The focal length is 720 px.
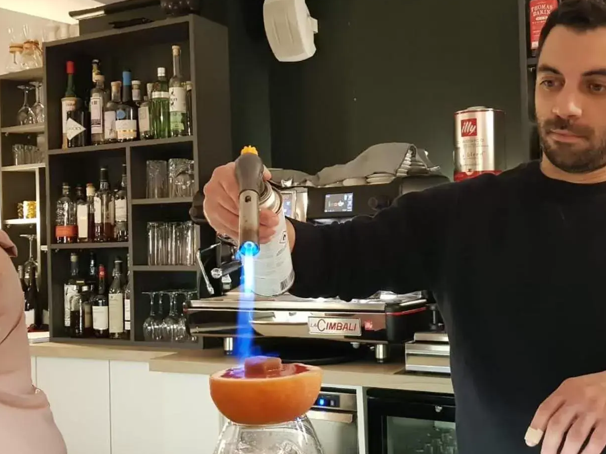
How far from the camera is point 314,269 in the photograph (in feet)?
3.59

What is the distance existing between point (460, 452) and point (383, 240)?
0.38 m

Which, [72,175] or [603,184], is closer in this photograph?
[603,184]

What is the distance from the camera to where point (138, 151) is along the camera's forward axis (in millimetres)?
2736

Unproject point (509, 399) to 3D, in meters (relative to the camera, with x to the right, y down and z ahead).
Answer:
(0.32, 0.27, 1.10)

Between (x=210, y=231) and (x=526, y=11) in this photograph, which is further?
(x=210, y=231)

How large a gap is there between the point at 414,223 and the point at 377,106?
155cm

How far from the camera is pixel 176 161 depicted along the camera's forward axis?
2749mm

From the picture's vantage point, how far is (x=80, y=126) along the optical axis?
2885 millimetres

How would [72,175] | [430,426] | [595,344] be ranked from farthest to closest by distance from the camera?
[72,175] > [430,426] > [595,344]

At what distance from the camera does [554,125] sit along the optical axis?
112 cm

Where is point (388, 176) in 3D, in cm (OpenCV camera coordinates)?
(26, -15, 221)

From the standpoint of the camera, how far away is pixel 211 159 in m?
2.63

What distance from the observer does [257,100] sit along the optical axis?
2.91 meters

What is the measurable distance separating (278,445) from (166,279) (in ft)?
7.33

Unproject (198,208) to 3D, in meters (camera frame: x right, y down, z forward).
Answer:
(-0.27, -0.05, 1.89)

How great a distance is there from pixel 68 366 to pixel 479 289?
1941mm

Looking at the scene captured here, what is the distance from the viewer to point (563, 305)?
1.09 metres

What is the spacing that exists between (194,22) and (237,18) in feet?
0.95

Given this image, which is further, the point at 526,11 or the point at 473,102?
the point at 473,102

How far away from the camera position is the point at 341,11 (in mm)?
2795

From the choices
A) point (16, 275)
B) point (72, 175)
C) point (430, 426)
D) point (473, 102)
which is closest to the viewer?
point (16, 275)

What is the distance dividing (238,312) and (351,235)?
113 cm
